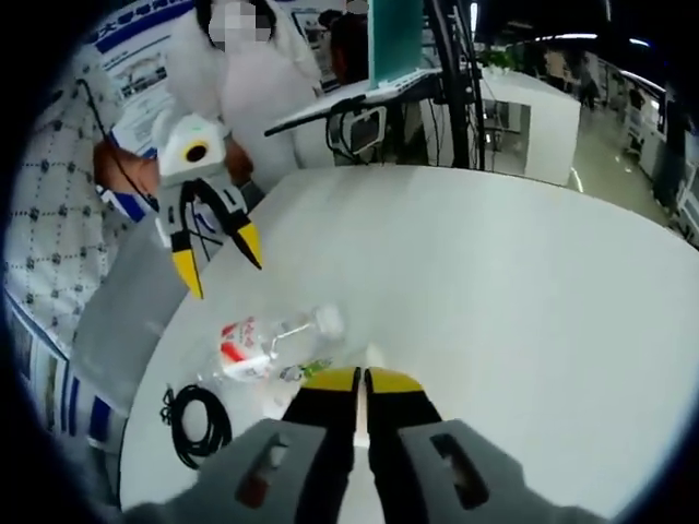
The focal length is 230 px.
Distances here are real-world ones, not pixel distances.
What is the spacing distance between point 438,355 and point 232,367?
177 millimetres

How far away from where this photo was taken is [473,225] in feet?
0.827

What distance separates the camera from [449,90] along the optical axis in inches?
12.01

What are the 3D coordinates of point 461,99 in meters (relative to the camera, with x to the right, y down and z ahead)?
(0.188, -0.308, 0.312)

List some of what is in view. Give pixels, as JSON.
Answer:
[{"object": "coiled black cable", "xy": [198, 420]}]

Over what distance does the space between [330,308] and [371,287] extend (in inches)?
2.51

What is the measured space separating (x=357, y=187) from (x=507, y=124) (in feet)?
8.284

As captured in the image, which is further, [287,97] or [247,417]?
[287,97]

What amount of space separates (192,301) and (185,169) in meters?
0.239

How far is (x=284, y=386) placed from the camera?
0.189 meters

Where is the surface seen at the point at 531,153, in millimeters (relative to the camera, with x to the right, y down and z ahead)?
(1235, -810, 1159)

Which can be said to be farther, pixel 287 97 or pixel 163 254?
pixel 287 97

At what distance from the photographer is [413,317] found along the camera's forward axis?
0.204m

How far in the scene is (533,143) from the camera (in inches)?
42.93

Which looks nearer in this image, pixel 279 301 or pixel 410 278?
pixel 410 278

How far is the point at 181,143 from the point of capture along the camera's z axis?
5.60 inches

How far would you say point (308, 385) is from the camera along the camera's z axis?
85 millimetres

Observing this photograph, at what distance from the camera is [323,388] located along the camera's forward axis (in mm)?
83
